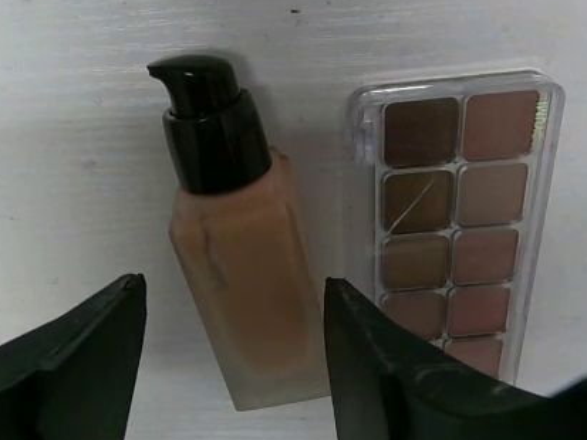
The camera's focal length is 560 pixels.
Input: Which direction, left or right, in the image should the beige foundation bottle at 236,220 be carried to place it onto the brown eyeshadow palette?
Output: right
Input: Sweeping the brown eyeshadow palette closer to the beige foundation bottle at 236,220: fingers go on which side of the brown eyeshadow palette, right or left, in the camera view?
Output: right
